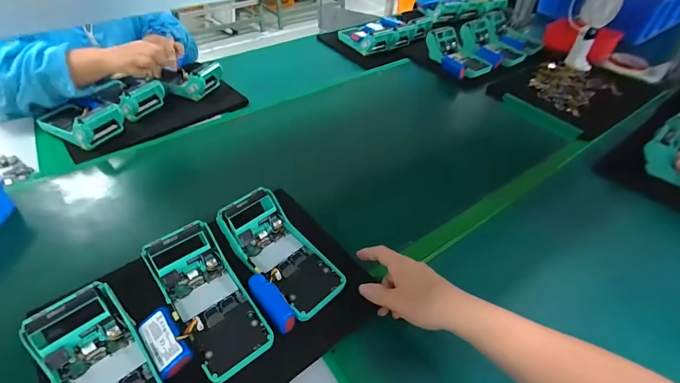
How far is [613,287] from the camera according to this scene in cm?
75.1

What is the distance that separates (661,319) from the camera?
0.702 metres

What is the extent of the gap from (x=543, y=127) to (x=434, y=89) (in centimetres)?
28.8

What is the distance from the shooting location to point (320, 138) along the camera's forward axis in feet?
3.133

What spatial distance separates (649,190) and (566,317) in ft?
1.263

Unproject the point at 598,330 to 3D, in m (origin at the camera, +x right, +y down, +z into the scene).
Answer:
(0.599, 0.321, 0.813)

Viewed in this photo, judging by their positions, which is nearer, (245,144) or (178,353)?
(178,353)

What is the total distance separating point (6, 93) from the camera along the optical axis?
630 mm

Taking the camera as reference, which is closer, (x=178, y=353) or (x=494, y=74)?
(x=178, y=353)

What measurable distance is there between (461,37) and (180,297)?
3.117ft

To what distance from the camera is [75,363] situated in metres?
0.355

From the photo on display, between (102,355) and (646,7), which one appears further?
(646,7)

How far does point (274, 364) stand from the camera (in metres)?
0.376

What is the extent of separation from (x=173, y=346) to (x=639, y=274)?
821mm

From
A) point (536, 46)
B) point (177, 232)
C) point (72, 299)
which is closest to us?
point (72, 299)

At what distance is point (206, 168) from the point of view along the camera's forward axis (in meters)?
1.003

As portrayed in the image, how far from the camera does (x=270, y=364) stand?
37.5 centimetres

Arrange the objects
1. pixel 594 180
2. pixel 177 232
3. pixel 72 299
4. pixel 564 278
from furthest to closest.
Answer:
1. pixel 564 278
2. pixel 594 180
3. pixel 177 232
4. pixel 72 299

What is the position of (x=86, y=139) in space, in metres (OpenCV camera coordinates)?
(-0.441, -0.091, 0.611)

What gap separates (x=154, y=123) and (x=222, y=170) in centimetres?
29.8

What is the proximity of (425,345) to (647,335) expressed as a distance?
25.57 inches

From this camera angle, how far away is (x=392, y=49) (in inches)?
40.05

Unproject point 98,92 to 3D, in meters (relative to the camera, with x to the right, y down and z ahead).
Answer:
(-0.505, -0.207, 0.734)
